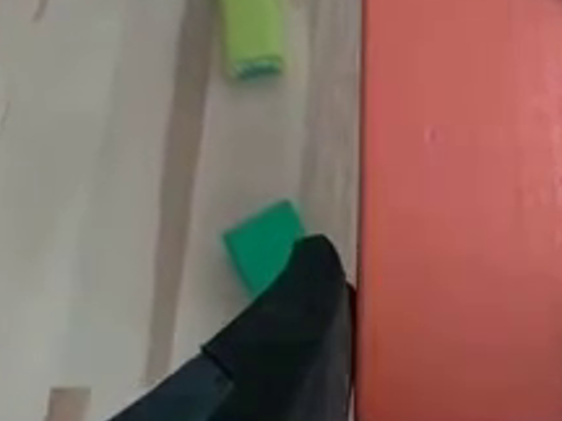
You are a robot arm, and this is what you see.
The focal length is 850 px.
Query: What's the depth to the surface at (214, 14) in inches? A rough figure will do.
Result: ~15 in
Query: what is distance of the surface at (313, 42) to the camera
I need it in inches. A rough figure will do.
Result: ~15 in
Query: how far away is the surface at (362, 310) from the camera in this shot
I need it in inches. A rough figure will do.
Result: ~4 in
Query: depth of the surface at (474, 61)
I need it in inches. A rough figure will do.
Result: ~4 in
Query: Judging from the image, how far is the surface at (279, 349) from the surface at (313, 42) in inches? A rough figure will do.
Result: ~12 in
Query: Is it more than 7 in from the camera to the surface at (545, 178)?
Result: nope
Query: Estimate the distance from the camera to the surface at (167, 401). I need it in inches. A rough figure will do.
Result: ~3 in
